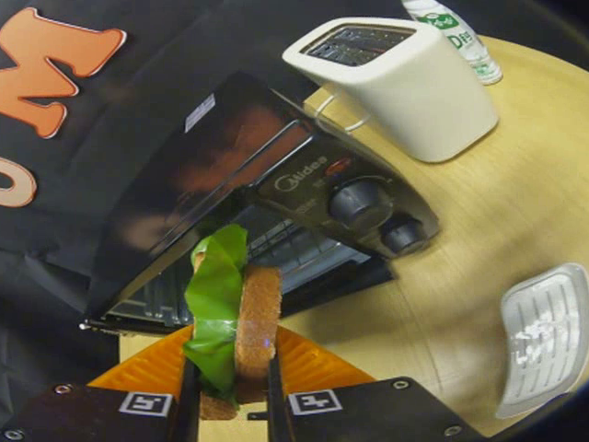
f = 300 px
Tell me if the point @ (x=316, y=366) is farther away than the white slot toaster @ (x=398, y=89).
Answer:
no
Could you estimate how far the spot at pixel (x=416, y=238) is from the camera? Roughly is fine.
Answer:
202 mm
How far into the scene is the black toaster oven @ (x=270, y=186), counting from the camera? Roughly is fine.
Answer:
140 mm
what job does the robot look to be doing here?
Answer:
moving a sandwich at the oven
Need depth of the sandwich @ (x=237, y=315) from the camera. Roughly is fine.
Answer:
110 mm
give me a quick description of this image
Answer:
A gripper with orange fingers holds bread and a green leaf in front of an open black Midea oven, with a white appliance and a ridged tray on a wooden surface.
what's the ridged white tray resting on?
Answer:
the light wooden tabletop
